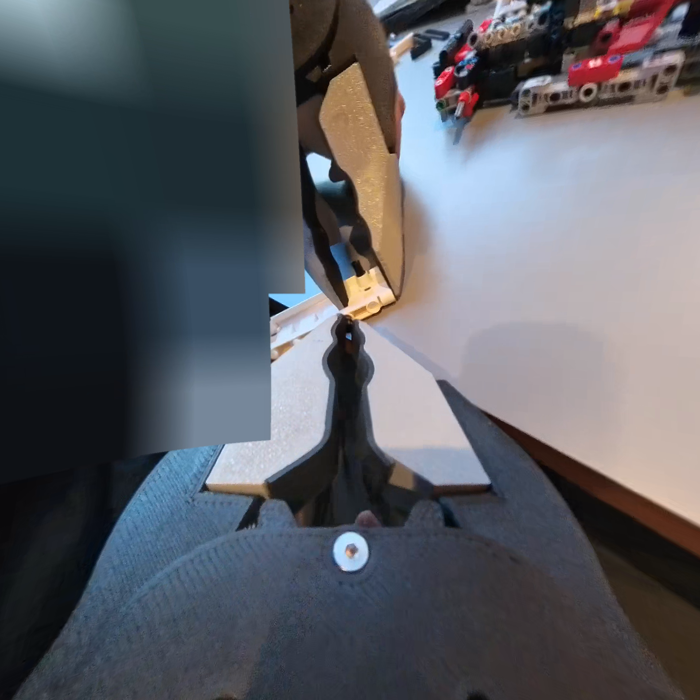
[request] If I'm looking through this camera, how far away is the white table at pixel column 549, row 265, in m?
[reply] 0.136 m.
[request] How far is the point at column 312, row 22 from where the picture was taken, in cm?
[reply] 12.6 cm.
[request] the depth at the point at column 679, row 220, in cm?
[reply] About 12.2 cm.
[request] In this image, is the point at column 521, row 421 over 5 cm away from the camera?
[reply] yes
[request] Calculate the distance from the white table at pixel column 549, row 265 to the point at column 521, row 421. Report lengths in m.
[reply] ~0.076 m
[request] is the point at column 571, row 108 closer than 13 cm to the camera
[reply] no
